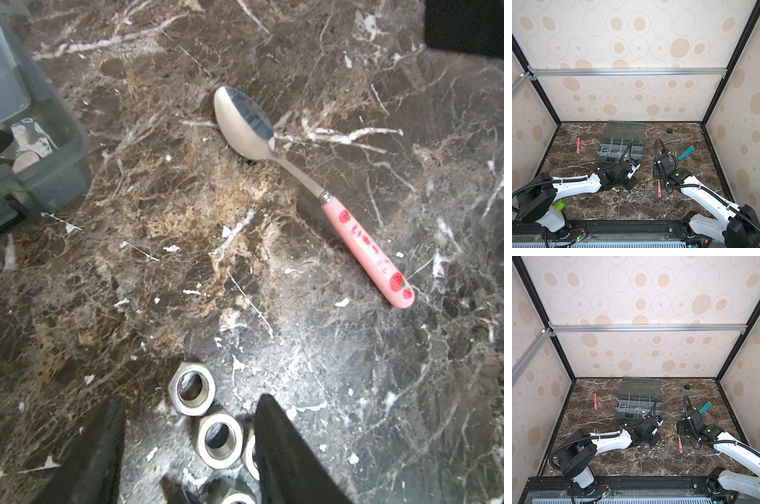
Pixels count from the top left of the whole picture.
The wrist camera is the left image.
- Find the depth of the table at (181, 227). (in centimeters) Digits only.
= 17.0
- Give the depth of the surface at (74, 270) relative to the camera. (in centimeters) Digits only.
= 14.1
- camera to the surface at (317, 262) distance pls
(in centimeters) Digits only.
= 19.9
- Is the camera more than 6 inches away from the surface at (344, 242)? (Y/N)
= Y
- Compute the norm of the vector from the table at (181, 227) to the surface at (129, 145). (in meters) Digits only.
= 0.060
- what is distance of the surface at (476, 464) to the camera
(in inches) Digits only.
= 8.2
